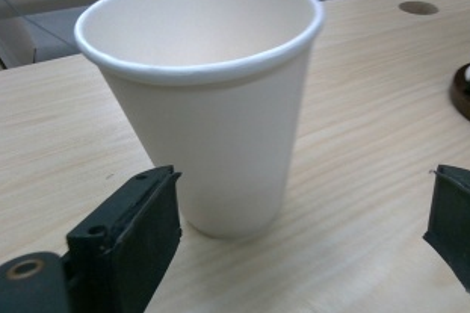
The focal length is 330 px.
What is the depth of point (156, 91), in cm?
10.6
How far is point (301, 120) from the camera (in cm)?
24.8
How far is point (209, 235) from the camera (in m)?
0.173
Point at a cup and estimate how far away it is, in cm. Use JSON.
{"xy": [207, 106], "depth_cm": 10.8}
